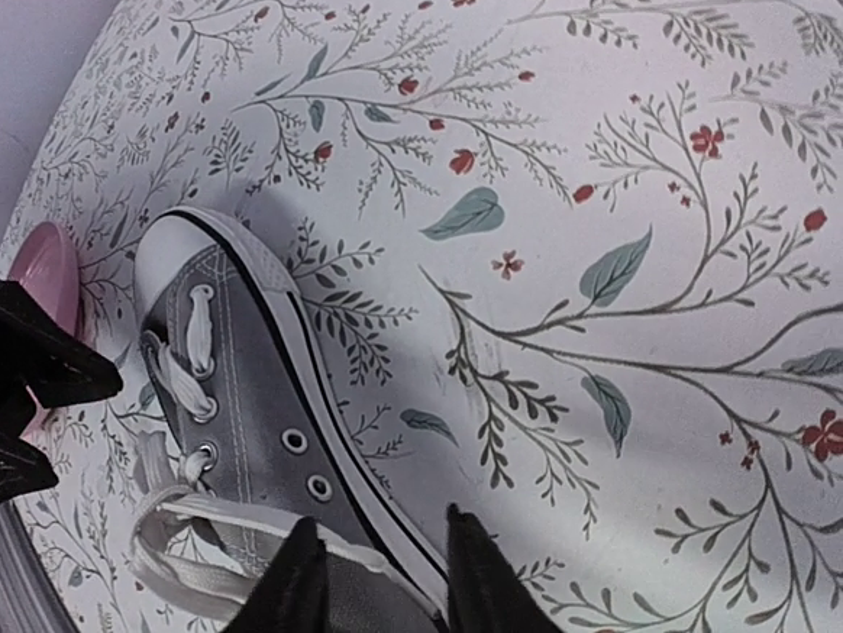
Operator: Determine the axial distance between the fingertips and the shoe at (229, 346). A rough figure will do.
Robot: 8 centimetres.
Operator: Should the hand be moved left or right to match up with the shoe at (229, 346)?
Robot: Left.
